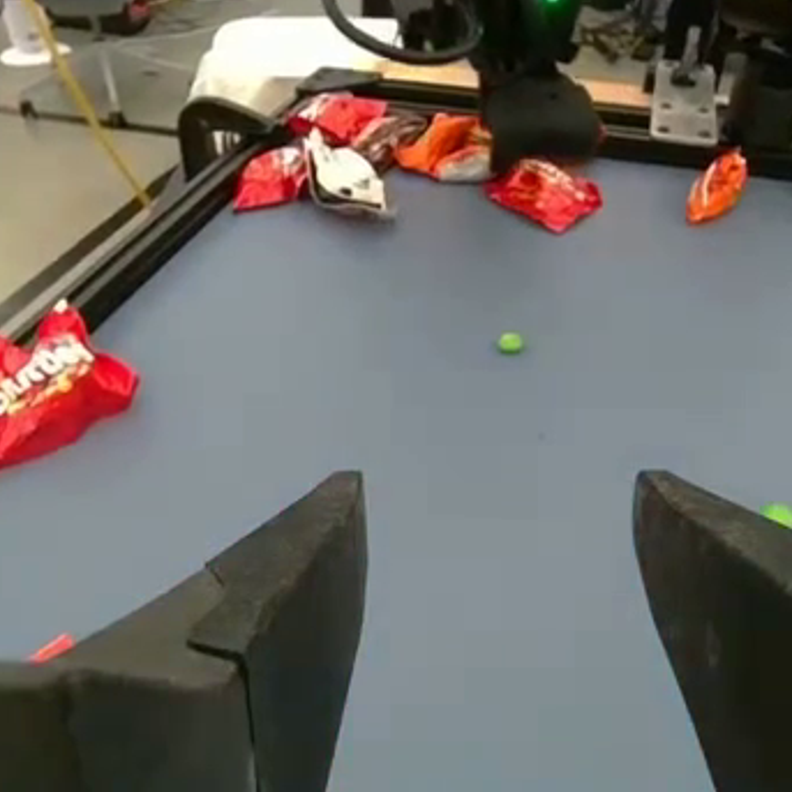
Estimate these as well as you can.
**how much further does the gripper need to advance to be level with the red candy packet at [49, 389]
Report lengths in centimeters.**
The red candy packet at [49, 389]: 21.4cm.

**left or right to line up w/ the red candy packet at [49, 389]?**
That's left.

